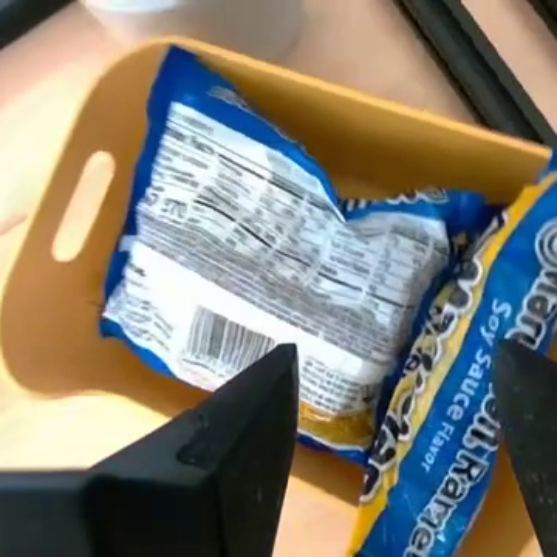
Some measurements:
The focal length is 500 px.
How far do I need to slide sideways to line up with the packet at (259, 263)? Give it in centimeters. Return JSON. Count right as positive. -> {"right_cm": -4}
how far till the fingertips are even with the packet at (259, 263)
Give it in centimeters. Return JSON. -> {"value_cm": 6}
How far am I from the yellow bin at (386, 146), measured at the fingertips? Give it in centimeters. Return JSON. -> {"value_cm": 11}
